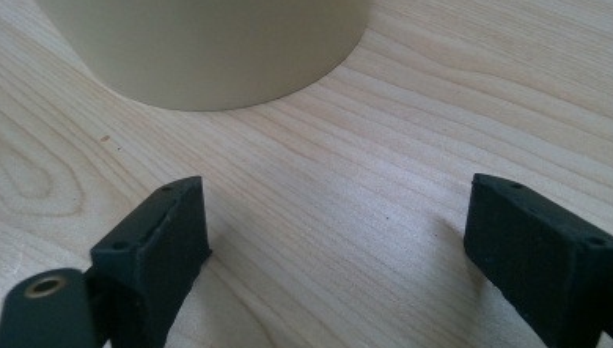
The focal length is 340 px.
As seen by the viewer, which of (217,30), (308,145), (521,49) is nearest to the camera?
(217,30)

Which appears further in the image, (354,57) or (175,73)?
(354,57)

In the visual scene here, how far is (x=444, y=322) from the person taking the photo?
0.304 feet

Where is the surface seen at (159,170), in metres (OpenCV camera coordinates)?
(-0.050, -0.001, 0.115)

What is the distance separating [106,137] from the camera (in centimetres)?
12.2

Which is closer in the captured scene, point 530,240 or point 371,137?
point 530,240

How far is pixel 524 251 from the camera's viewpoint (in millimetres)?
70

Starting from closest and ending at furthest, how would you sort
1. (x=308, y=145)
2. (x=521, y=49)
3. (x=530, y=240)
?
(x=530, y=240)
(x=308, y=145)
(x=521, y=49)

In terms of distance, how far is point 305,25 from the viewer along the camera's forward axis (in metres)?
0.11

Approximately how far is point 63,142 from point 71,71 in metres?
0.04

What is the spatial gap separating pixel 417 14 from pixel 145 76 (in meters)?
0.12

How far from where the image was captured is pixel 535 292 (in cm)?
6.8

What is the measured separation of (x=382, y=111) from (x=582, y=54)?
3.59 inches

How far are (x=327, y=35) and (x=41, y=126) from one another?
0.11 m

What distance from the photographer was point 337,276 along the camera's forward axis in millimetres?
98

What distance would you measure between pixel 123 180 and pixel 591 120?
168 millimetres

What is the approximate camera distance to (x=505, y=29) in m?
0.15

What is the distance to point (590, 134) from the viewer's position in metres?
0.12

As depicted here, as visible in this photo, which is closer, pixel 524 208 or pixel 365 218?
pixel 524 208

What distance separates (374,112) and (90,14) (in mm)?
95

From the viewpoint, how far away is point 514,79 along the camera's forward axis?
134 millimetres

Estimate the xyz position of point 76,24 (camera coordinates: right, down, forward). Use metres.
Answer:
(-0.070, -0.046, 0.103)

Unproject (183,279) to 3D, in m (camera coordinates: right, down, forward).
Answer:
(-0.025, 0.021, 0.070)
